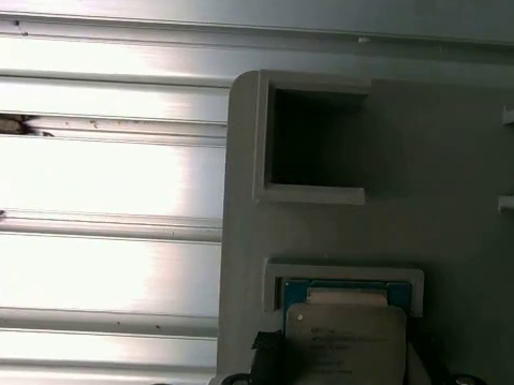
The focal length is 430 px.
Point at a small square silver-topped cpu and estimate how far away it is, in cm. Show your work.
Pixel: (347, 349)
Edge pixels: (287, 360), (405, 363)
Size in the image = √((405 − 287)² + (363 − 360)²) = 118 px
Physical size ≈ 4.2 cm
Distance from the camera = focal length × physical size ÷ size in the image = 430 × 4.2 ÷ 118 = 15.3 cm
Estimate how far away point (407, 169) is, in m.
0.167
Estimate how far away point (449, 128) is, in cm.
16.7
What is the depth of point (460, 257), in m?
0.168
